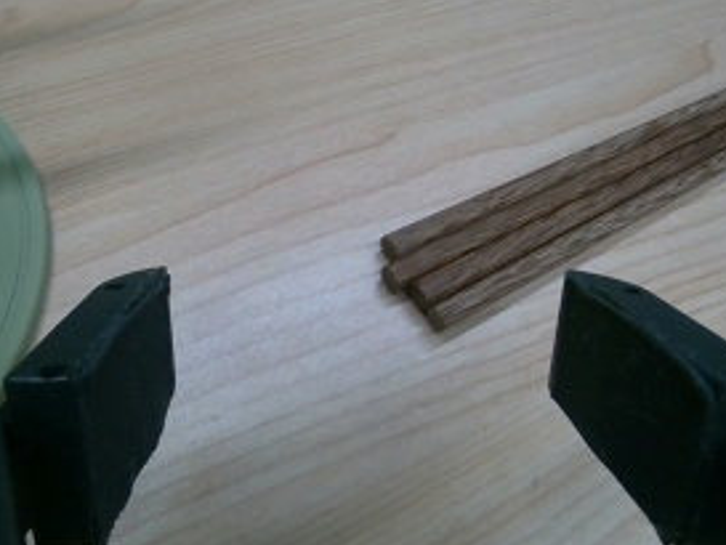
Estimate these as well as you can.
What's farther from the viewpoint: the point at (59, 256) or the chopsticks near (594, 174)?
The chopsticks near (594, 174)

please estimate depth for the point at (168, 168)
6.1 inches

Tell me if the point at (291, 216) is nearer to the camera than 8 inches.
Yes

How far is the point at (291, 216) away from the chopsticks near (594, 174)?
3.5 inches

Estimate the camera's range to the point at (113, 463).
2.8 inches

